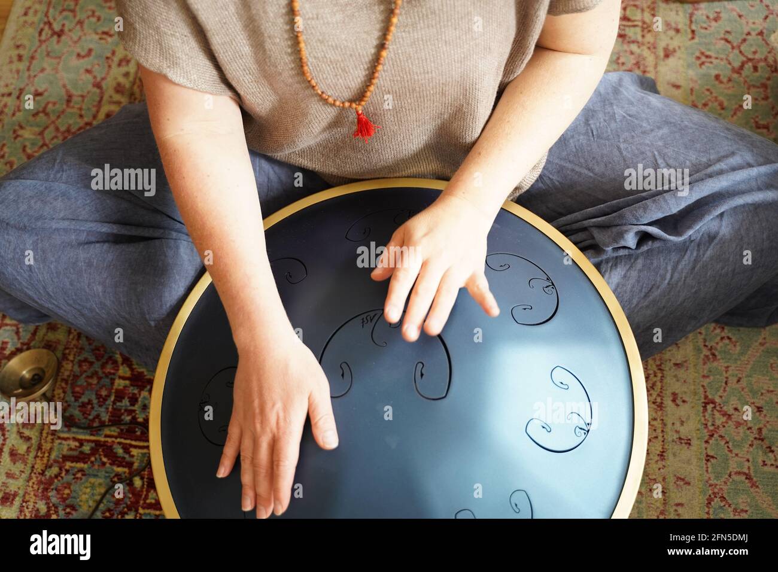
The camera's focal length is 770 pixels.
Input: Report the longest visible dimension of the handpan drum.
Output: My estimate is 50.0 cm.
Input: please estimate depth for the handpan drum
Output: Somewhere near 77.9 cm.
